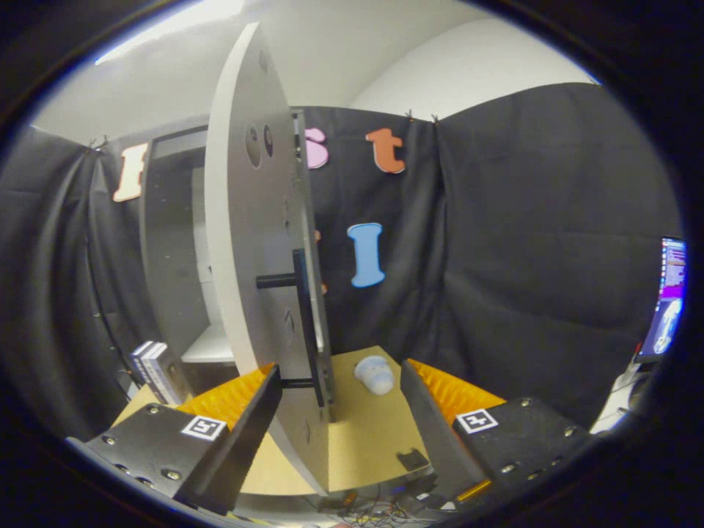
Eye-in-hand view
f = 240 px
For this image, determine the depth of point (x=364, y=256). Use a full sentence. Looking through the camera, point (x=364, y=256) is about 108.8 centimetres away.
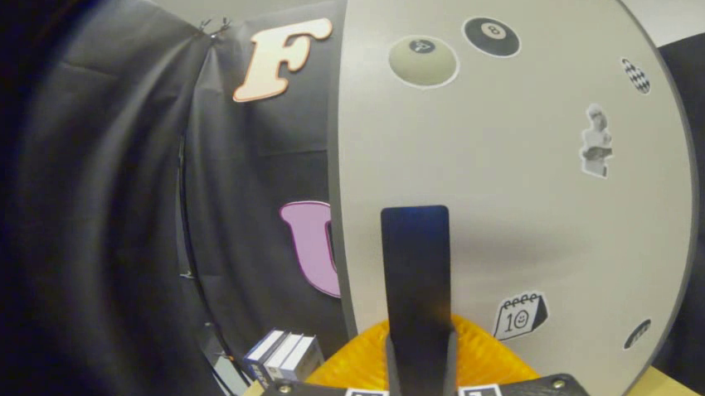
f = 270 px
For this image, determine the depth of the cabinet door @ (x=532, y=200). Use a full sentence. Looking through the camera, the cabinet door @ (x=532, y=200) is about 15.4 centimetres away.
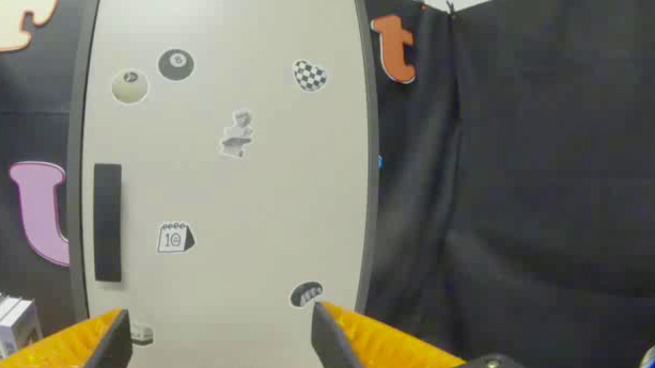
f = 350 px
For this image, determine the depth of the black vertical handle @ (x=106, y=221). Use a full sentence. Looking through the camera, the black vertical handle @ (x=106, y=221) is about 32.9 centimetres away.
